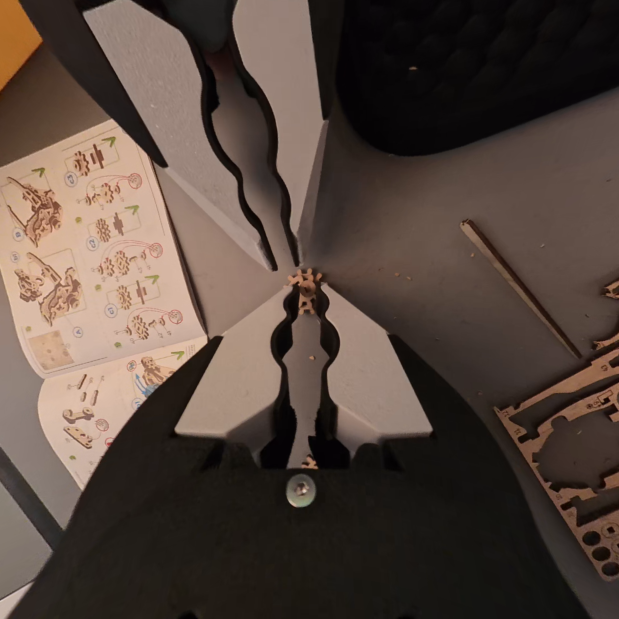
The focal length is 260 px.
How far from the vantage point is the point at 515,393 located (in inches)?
6.32

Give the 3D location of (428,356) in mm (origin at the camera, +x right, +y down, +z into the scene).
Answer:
(75, 30, 165)

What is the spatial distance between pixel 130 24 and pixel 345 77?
0.347ft

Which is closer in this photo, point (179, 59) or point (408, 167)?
point (179, 59)

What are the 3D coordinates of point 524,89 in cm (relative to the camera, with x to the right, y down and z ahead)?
(10.3, -10.6, 12.5)

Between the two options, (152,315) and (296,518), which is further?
(152,315)

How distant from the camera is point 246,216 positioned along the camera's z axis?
0.113 metres

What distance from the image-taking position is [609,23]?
116 mm

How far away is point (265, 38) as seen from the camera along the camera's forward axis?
0.275 ft

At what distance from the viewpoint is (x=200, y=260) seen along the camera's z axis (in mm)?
176

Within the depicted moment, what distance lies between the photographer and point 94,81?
81 millimetres

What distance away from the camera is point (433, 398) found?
0.072 m

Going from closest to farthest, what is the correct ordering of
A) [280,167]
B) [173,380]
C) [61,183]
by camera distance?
1. [173,380]
2. [280,167]
3. [61,183]

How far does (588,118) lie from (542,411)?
165 millimetres

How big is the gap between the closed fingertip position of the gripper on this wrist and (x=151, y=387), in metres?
0.134

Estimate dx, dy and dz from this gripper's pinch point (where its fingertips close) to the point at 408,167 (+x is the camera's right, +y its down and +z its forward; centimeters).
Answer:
(5.9, -6.9, 0.0)

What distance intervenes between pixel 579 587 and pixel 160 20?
1.174 ft

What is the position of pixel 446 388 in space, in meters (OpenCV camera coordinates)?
(0.040, 0.023, 0.075)

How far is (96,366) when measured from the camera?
196 mm

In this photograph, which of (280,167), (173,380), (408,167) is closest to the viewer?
(173,380)

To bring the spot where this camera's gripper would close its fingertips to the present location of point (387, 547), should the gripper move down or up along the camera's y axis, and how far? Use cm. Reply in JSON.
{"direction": "down", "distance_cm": 5.4}

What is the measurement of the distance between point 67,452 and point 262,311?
21.6 cm

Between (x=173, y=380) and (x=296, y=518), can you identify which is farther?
(x=173, y=380)

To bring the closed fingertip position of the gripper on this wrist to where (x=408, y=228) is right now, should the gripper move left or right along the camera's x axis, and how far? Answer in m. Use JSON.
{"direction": "right", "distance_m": 0.060}

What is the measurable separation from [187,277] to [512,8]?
0.221 m

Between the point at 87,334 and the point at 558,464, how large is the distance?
0.327m

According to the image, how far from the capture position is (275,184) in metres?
0.164
